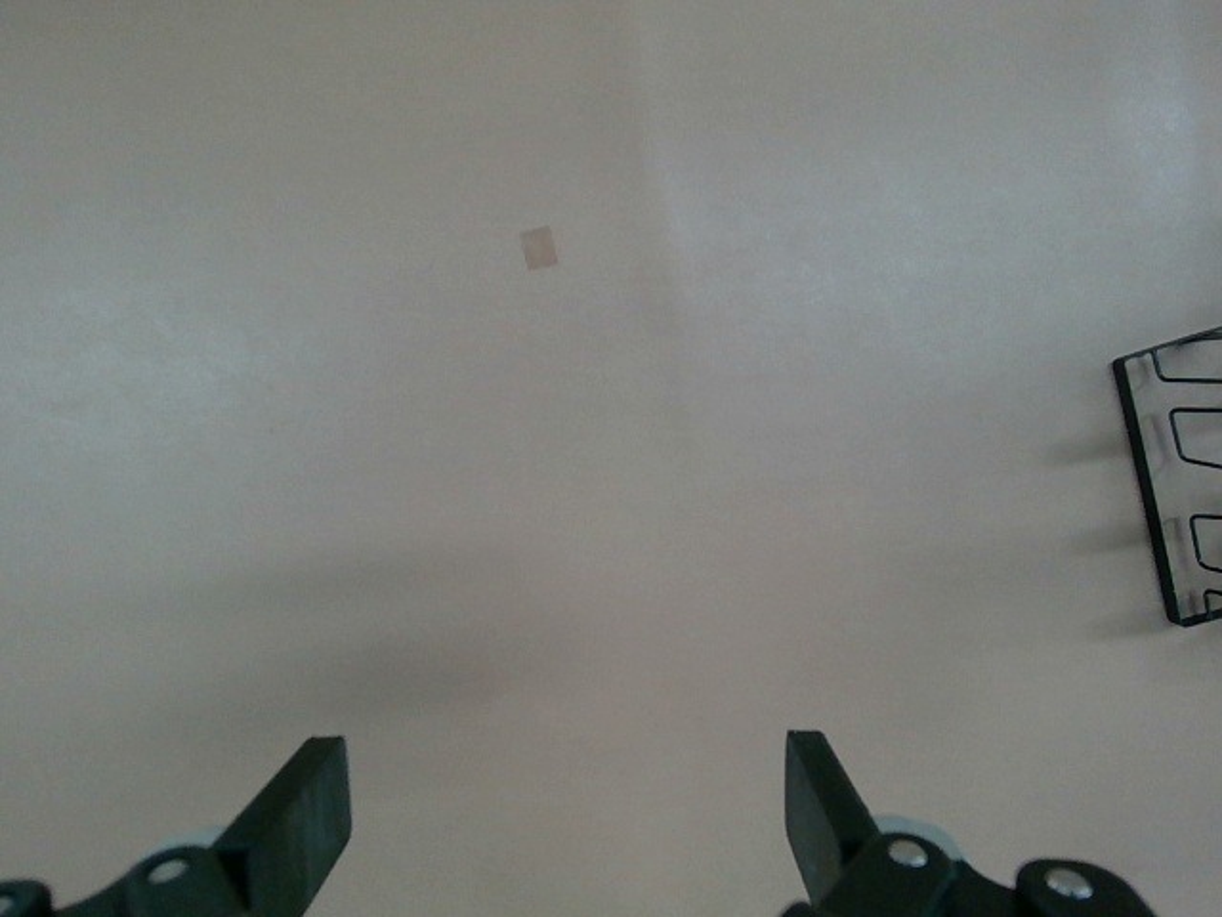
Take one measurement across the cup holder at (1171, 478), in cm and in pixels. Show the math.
Actual span ≈ 21.8 cm
Opposite edges: (1166, 344), (1166, 614)
Span in the image = 614 − 344 = 270 px
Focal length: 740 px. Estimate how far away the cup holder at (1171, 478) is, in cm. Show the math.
Distance = focal length × actual span / span in the image = 740 × 21.8 / 270 = 59.7 cm
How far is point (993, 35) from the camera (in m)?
0.556
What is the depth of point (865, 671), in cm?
60.1
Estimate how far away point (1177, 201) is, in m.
0.570
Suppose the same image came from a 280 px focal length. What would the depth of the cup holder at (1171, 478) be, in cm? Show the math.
Distance = focal length × actual span / span in the image = 280 × 21.8 / 270 = 22.6 cm
